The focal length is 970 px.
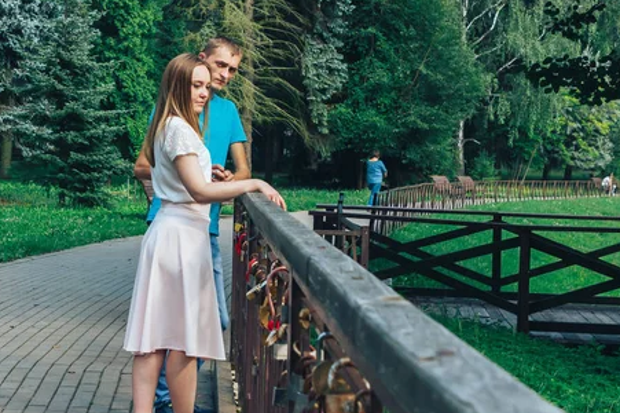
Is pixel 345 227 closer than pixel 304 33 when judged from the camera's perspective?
Yes

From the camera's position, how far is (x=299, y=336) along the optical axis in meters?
2.57

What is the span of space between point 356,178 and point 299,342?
142ft

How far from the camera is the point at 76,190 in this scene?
26.4 meters

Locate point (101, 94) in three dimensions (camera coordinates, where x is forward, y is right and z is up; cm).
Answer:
(2653, -568, 305)

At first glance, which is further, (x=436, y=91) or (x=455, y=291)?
(x=436, y=91)

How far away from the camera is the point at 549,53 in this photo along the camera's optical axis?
144 ft

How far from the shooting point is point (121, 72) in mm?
42798

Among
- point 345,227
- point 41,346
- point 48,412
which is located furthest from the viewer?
point 345,227

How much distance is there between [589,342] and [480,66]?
34.9 m

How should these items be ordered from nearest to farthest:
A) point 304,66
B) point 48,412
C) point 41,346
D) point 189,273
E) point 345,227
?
1. point 189,273
2. point 48,412
3. point 41,346
4. point 345,227
5. point 304,66

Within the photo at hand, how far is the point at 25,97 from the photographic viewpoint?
2873 centimetres

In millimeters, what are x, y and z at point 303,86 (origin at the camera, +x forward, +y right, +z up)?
(39700, -279, 4901)

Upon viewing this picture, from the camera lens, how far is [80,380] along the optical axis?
631 centimetres

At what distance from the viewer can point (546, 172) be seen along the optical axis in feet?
202

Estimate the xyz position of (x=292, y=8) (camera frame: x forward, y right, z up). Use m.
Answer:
(38.28, -0.70, 7.75)

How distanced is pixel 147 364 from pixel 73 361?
2843 mm

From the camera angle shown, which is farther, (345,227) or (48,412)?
(345,227)

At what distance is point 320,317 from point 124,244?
51.8ft

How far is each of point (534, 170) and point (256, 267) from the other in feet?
206

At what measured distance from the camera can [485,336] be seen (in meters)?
9.82

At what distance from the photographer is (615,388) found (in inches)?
329

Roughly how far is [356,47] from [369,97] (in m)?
2.67
